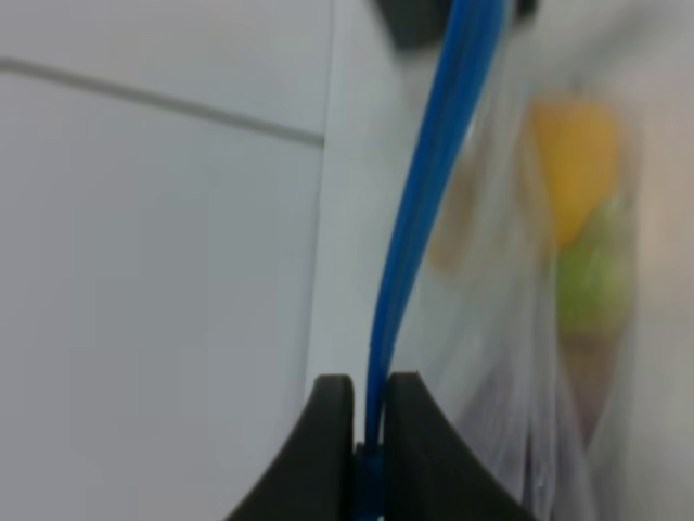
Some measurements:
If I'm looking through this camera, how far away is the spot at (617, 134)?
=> Roughly 29.9 cm
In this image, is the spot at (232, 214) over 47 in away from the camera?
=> No
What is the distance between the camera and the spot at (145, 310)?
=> Roughly 47.7 cm
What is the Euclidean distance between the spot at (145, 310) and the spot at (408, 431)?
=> Roughly 41.0 cm
